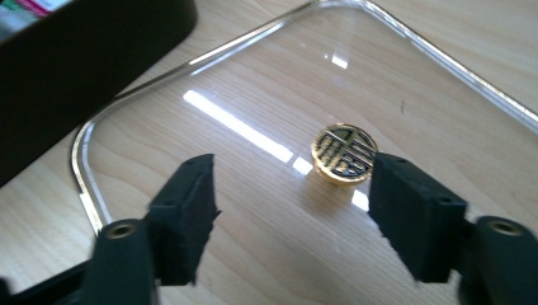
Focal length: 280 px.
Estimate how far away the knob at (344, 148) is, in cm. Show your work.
Real span ≈ 3.2 cm
Edges: (335, 182), (351, 124)
Span in pixels = √((351 − 335)² + (182 − 124)²) = 60 px
Depth = focal length × real span ÷ span in pixels = 280 × 3.2 ÷ 60 = 14.9 cm
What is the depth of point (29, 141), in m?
0.159
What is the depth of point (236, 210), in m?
0.152
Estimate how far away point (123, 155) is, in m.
0.169
